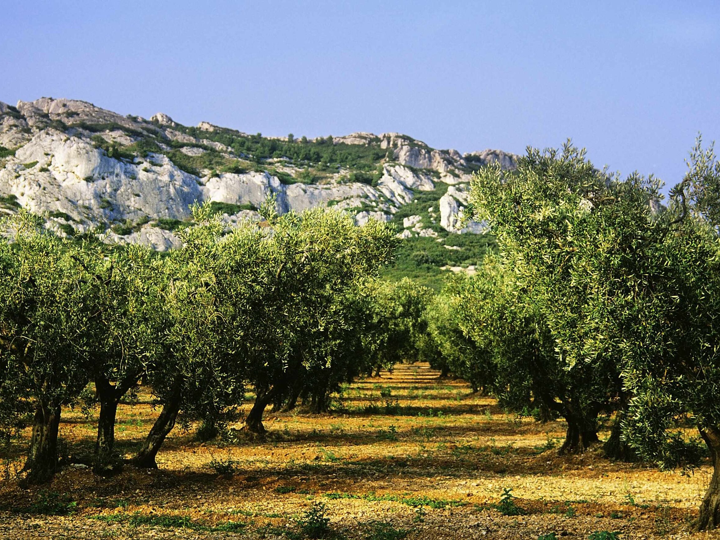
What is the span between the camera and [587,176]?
16.6 m

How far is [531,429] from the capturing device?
34728 millimetres

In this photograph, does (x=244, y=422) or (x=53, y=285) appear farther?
(x=244, y=422)

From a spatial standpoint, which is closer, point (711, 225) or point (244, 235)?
point (711, 225)

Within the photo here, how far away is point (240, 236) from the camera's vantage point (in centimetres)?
1809

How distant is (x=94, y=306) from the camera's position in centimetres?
1676

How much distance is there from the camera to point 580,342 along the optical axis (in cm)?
1415

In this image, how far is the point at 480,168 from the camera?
1741cm

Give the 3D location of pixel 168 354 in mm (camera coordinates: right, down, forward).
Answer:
(-5705, 2503, 17412)

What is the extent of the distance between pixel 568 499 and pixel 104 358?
14216 mm

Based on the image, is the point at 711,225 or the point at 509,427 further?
the point at 509,427

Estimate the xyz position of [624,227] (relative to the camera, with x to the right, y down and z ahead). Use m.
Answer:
(5.87, -0.94, 13.11)

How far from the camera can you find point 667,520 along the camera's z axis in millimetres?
14285

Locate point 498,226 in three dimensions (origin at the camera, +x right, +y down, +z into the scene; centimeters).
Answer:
(365, -115, 1553)

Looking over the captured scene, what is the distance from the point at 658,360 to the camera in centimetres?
1280

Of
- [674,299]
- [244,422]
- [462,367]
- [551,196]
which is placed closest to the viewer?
[674,299]

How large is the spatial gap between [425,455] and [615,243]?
1623 centimetres

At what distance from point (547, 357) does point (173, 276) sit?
560 inches

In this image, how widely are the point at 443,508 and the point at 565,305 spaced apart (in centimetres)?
669

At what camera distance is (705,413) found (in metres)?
12.3

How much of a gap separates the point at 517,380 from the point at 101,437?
15.5 meters

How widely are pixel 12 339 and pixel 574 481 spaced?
1828 cm

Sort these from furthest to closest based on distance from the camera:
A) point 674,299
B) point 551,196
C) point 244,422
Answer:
point 244,422
point 551,196
point 674,299
